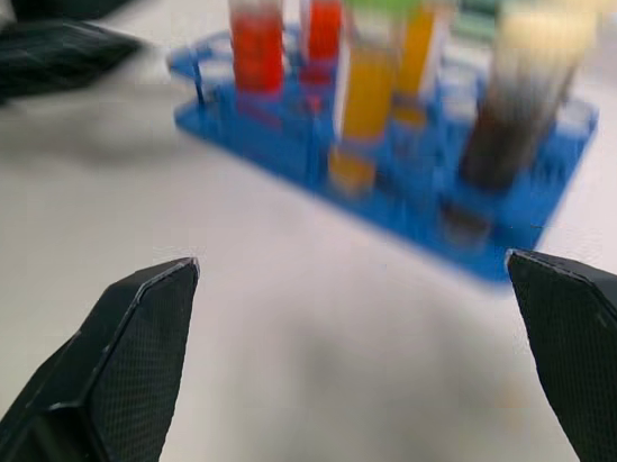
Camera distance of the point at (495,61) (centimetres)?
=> The depth is 17.5 cm.
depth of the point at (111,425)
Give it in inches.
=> I'd estimate 2.4 in.
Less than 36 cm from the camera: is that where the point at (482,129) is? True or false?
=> true
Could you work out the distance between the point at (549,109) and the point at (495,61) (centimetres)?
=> Straight line: 3.1 cm.
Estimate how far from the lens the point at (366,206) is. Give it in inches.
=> Maybe 10.3 in.
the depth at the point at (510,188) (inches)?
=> Roughly 8.5 in.
